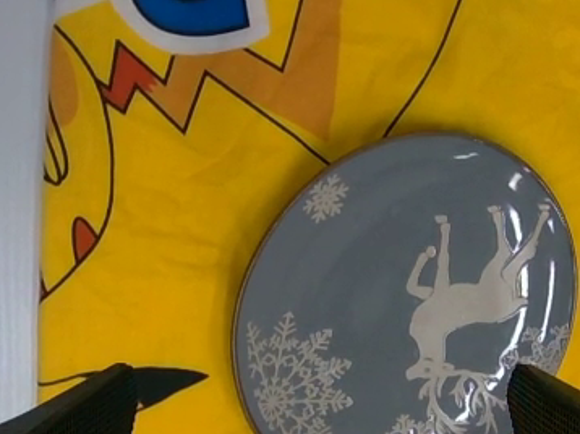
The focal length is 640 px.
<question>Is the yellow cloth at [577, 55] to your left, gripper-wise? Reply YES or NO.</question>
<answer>NO</answer>
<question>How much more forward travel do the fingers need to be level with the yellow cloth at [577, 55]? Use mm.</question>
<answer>251</answer>
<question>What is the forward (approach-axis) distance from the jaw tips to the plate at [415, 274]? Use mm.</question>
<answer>156</answer>
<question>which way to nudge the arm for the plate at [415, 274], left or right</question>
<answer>right</answer>
